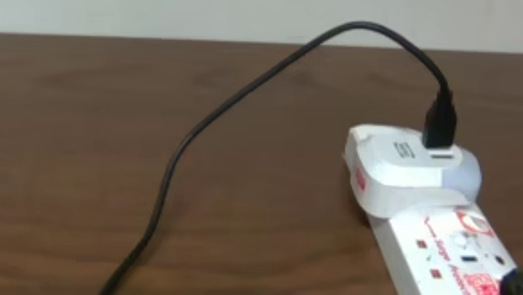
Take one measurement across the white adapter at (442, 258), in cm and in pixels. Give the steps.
True span ≈ 6.4 cm
Opposite edges: (392, 280), (495, 237)
Span in pixels = √((495 - 392)² + (280 - 237)²) = 112 px
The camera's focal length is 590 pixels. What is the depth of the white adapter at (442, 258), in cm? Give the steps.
Distance = focal length · true span / span in pixels = 590 · 6.4 / 112 = 33.7 cm
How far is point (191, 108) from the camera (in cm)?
49.3
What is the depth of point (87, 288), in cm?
31.9
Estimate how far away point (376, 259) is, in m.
0.34
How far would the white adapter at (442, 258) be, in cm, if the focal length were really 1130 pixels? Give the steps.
Distance = focal length · true span / span in pixels = 1130 · 6.4 / 112 = 64.6 cm
